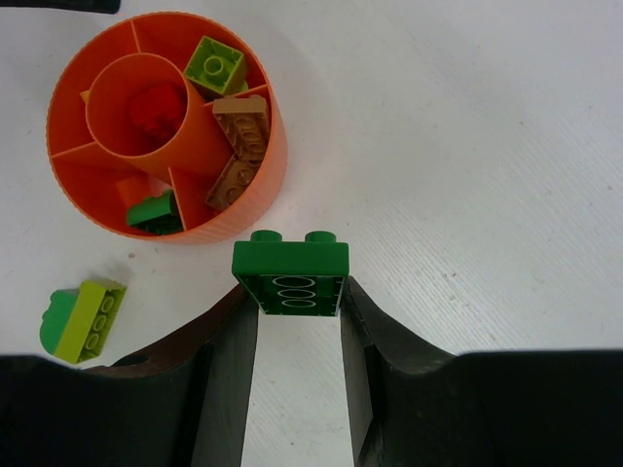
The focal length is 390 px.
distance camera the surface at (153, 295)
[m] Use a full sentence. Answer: The surface at (153, 295) is at a depth of 0.327 metres.
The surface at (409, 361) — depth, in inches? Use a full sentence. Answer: Seen from the camera, the surface at (409, 361) lies at a depth of 2.7 inches.
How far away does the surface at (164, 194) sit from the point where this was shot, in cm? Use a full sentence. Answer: From the lens, the surface at (164, 194) is about 26.6 centimetres away.
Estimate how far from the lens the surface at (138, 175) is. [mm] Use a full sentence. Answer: The distance between the lens and the surface at (138, 175) is 307 millimetres.
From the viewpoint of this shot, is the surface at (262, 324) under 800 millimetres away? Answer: yes
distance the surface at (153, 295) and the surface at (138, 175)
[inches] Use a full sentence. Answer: The vector from the surface at (153, 295) to the surface at (138, 175) has a length of 4.0 inches.
